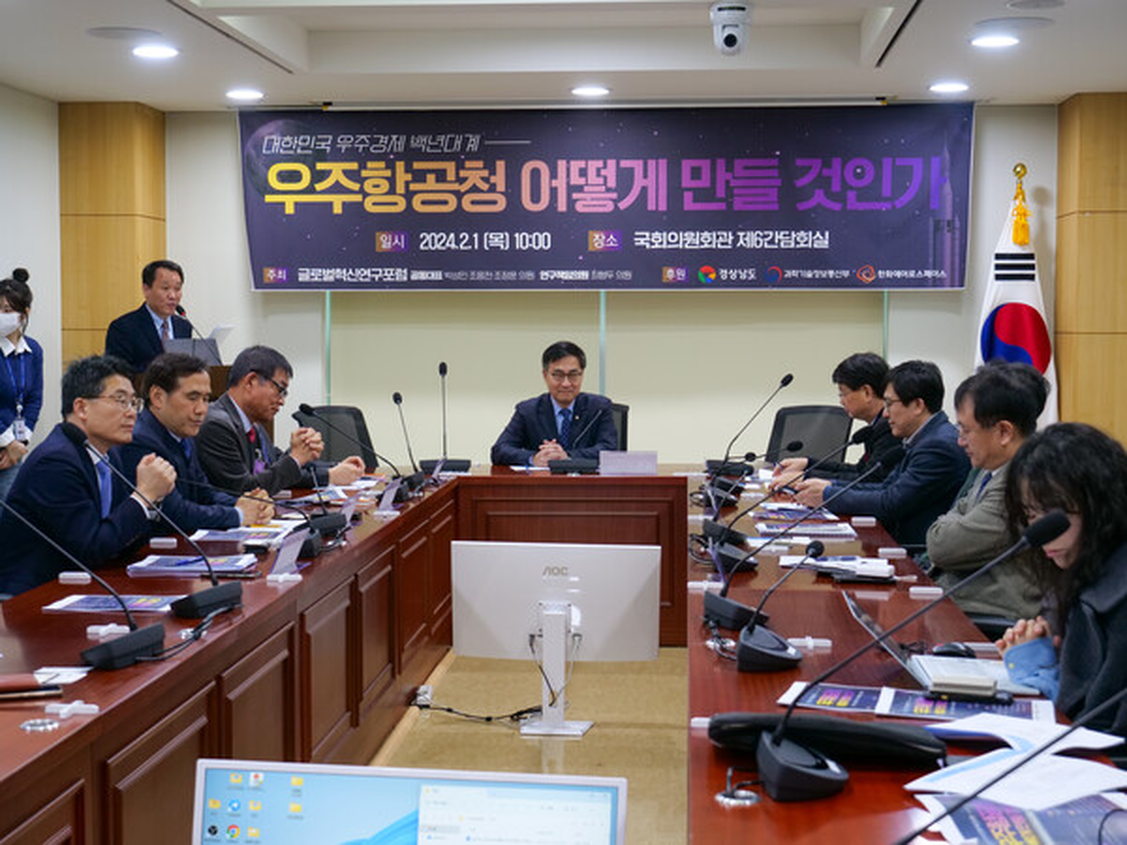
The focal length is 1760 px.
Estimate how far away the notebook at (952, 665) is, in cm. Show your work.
Opposite edges: (843, 594), (1037, 694)
Real size across the line of sight: about 38.6 cm
Size in pixels = sqrt((1037 - 843)^2 + (694 - 594)^2) = 218 px
Depth = focal length * real size / size in pixels = 1760 * 38.6 / 218 = 311.6 cm
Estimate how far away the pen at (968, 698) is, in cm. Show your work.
Opposite edges: (924, 697), (1013, 700)
Real size across the line of sight: about 14.6 cm
Size in pixels = sqrt((1013 - 924)^2 + (700 - 697)^2) = 89 px
Depth = focal length * real size / size in pixels = 1760 * 14.6 / 89 = 288.7 cm
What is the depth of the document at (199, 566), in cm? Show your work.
Opposite edges: (128, 566), (256, 565)
Real size across the line of sight: about 33.3 cm
Size in pixels = sqrt((256 - 128)^2 + (566 - 565)^2) = 128 px
Depth = focal length * real size / size in pixels = 1760 * 33.3 / 128 = 457.9 cm
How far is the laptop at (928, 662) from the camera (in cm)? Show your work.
Opposite edges: (843, 594), (1037, 694)
Real size across the line of sight: about 38.6 cm
Size in pixels = sqrt((1037 - 843)^2 + (694 - 594)^2) = 218 px
Depth = focal length * real size / size in pixels = 1760 * 38.6 / 218 = 311.6 cm
